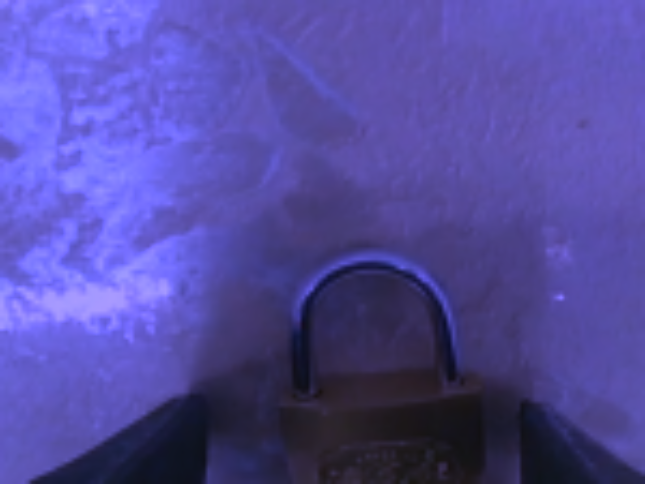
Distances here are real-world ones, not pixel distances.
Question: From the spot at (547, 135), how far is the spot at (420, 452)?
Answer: 6.1 centimetres

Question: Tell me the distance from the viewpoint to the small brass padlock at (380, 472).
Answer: 14.1 centimetres

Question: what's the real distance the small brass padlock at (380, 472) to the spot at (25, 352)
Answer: 7.0 centimetres

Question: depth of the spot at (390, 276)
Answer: 14.2 centimetres

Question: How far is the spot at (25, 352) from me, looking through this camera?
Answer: 15.1 centimetres

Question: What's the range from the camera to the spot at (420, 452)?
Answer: 13.9 centimetres

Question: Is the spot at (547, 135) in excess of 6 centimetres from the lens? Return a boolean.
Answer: True

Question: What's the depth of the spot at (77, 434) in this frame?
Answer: 15.6 centimetres

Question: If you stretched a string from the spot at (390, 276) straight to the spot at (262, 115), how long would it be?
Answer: 3.6 centimetres

